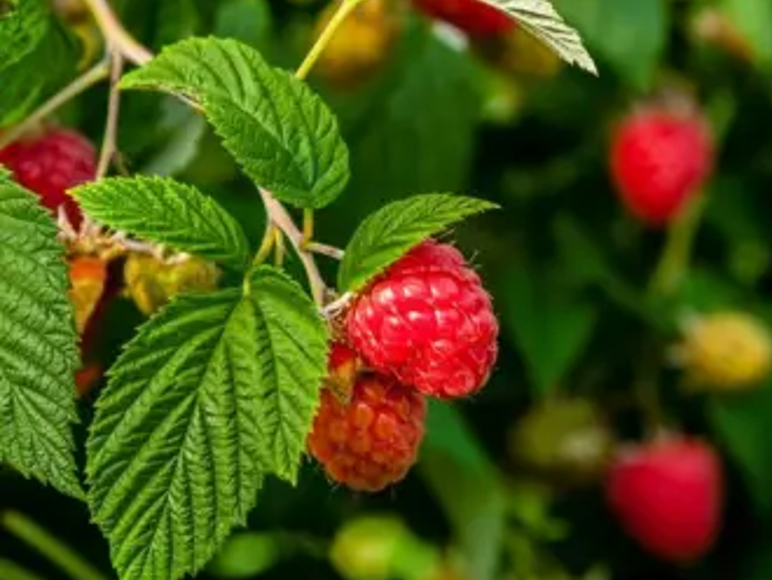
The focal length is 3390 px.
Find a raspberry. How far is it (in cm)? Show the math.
Pixel: (426, 323)
Endpoints: (389, 270), (476, 389)
Size in pixels = sqrt((476 - 389)**2 + (389 - 270)**2) = 147 px
Physical size ~ 2.0 cm
Distance from the camera = focal length * physical size / size in pixels = 3390 * 2.0 / 147 = 46.1 cm
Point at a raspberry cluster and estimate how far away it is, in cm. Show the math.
Pixel: (403, 363)
Endpoints: (338, 480), (462, 256)
Size in pixels = sqrt((462 - 338)**2 + (480 - 256)**2) = 256 px
Physical size ~ 3.5 cm
Distance from the camera = focal length * physical size / size in pixels = 3390 * 3.5 / 256 = 46.3 cm
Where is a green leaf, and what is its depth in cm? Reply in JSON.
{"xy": [202, 424], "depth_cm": 45.8}
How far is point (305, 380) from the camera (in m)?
0.457
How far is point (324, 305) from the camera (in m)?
0.474
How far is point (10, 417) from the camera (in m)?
0.457
